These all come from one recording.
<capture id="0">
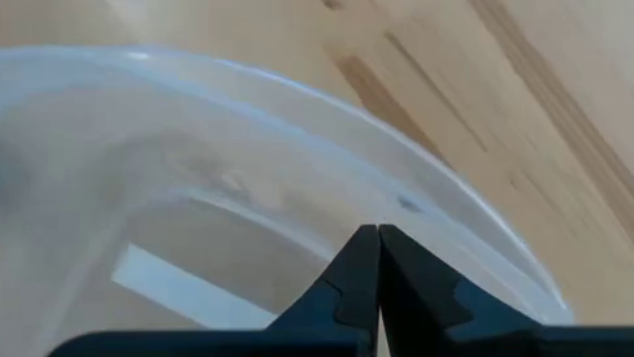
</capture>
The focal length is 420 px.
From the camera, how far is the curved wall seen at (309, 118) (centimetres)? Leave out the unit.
11
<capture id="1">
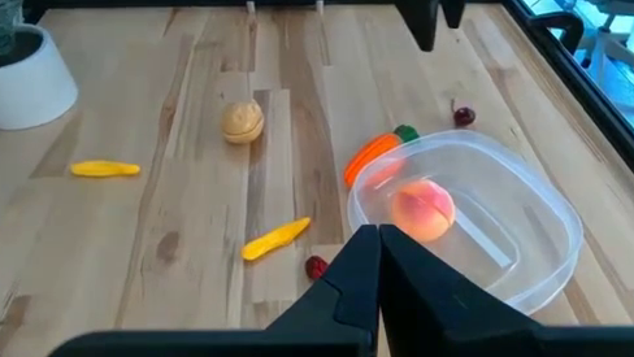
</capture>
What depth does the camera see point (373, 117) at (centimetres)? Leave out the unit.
48
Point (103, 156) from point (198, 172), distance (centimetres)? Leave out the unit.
10
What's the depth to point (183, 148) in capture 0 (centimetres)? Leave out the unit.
12
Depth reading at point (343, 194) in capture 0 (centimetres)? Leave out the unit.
12
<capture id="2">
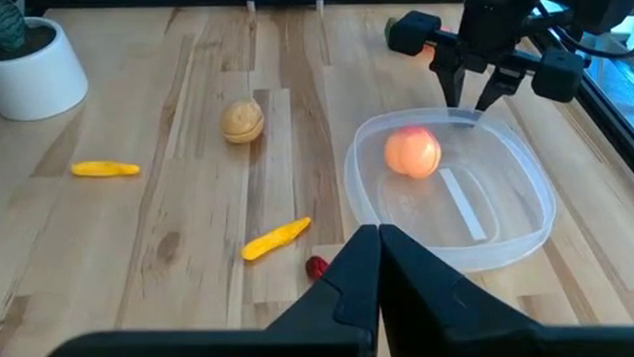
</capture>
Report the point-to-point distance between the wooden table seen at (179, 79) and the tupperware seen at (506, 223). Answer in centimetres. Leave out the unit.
41
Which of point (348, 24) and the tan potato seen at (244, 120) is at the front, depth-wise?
tan potato seen at (244, 120)
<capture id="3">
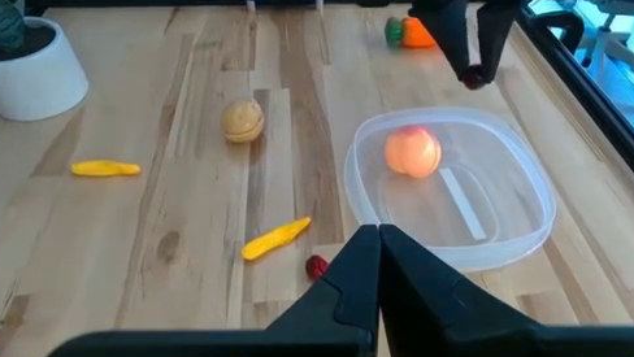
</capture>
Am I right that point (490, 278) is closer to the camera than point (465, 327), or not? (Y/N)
N
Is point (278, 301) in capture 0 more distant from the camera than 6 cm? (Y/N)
Y
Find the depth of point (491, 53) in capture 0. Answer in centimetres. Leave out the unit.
12
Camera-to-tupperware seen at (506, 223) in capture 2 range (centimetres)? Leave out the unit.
38
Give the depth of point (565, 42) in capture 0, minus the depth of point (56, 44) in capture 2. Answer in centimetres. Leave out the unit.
-35
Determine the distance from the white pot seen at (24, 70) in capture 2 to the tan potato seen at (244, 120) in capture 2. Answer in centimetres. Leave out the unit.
22
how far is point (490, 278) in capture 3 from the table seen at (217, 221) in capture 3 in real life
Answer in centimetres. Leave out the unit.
24
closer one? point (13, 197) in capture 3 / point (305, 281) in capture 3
point (305, 281) in capture 3
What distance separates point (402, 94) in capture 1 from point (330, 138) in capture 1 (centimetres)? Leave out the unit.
12
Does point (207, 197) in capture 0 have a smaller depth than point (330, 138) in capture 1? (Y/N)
Y
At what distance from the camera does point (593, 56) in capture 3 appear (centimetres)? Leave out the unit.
219
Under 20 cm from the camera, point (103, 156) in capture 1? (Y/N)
N
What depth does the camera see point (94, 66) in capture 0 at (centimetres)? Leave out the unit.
11
